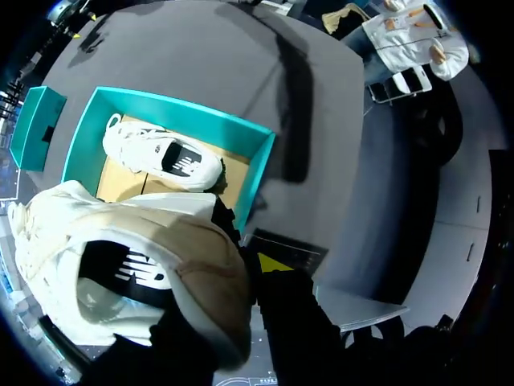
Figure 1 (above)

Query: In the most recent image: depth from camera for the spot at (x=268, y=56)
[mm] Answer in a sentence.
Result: Seen from the camera, the spot at (x=268, y=56) lies at a depth of 377 mm.
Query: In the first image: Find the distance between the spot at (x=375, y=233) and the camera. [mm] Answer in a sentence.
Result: Relative to the camera, the spot at (x=375, y=233) sits at a depth of 1305 mm.
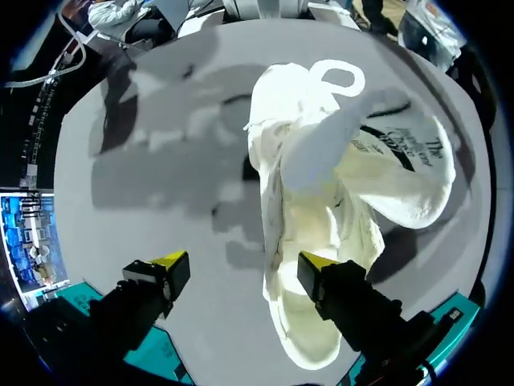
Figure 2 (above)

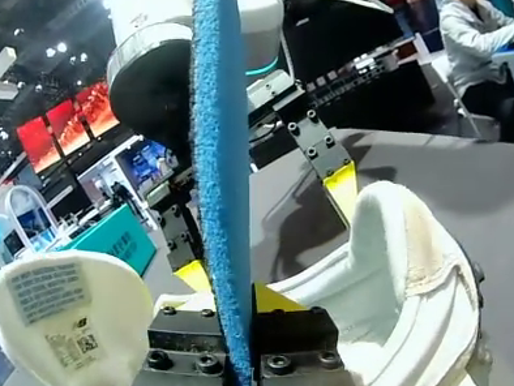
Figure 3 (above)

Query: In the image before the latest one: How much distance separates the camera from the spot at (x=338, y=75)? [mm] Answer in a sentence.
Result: The camera sees the spot at (x=338, y=75) at a depth of 180 mm.
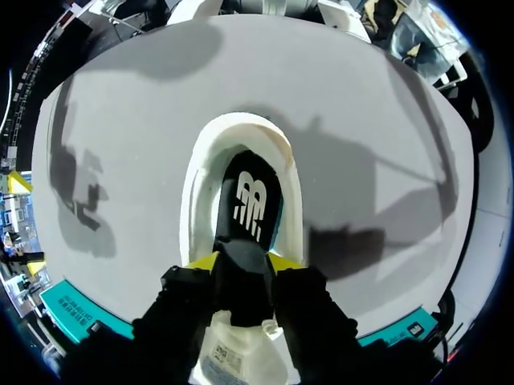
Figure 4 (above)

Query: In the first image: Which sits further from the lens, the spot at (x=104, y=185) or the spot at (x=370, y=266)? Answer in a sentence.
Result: Depth comparison of the spot at (x=370, y=266) and the spot at (x=104, y=185): the farther is the spot at (x=370, y=266).
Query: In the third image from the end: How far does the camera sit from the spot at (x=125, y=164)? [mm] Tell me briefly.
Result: The spot at (x=125, y=164) sits 234 mm from the camera.
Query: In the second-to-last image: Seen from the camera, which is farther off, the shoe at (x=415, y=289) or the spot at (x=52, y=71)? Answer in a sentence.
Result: For the shoe at (x=415, y=289) versus the spot at (x=52, y=71), the deeper object is the spot at (x=52, y=71).
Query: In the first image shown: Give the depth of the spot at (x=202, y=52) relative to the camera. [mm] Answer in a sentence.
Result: The camera is separated from the spot at (x=202, y=52) by 350 mm.
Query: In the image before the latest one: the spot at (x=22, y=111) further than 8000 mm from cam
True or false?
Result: False.
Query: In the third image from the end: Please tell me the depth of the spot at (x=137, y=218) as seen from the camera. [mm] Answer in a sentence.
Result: The range from the camera to the spot at (x=137, y=218) is 229 mm.
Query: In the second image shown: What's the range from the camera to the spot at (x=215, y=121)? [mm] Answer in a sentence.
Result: The camera is separated from the spot at (x=215, y=121) by 207 mm.
